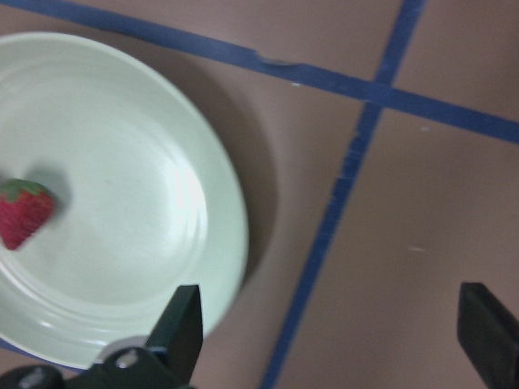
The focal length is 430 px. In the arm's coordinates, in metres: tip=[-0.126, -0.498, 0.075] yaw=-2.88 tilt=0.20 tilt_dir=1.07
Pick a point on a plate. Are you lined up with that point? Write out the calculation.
Plate: at (149, 220)
Spot straight below the gripper: (341, 214)
Error right in the picture ≈ -0.106 m
Error up in the picture ≈ -0.006 m
Picture right, in the arm's axes = (cos(yaw), sin(yaw)) = (cos(-2.88), sin(-2.88)) = (-0.966, -0.259)
Picture up, in the arm's axes = (-sin(yaw), cos(yaw)) = (0.259, -0.966)
Move = error right * picture right + error up * picture up = -0.106 * (-0.966, -0.259) + (-0.006) * (0.259, -0.966) = (0.101, 0.033) m
New position = tip + move = (-0.126, -0.498) + (0.101, 0.033) = (-0.025, -0.465) m
Length of the move = sqrt(0.101^2 + 0.033^2) = 0.106 m
Lined up (within 0.02 m)? 0.106 >= 0.02, so no
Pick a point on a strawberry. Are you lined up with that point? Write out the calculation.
Strawberry: at (26, 202)
Spot straight below the gripper: (341, 214)
Error right in the picture ≈ -0.162 m
Error up in the picture ≈ 0.011 m
Picture right, in the arm's axes = (cos(yaw), sin(yaw)) = (cos(-2.88), sin(-2.88)) = (-0.966, -0.259)
Picture up, in the arm's axes = (-sin(yaw), cos(yaw)) = (0.259, -0.966)
Move = error right * picture right + error up * picture up = -0.162 * (-0.966, -0.259) + 0.011 * (0.259, -0.966) = (0.159, 0.031) m
New position = tip + move = (-0.126, -0.498) + (0.159, 0.031) = (0.033, -0.467) m
Length of the move = sqrt(0.159^2 + 0.031^2) = 0.162 m
Lined up (within 0.02 m)? 0.162 >= 0.02, so no
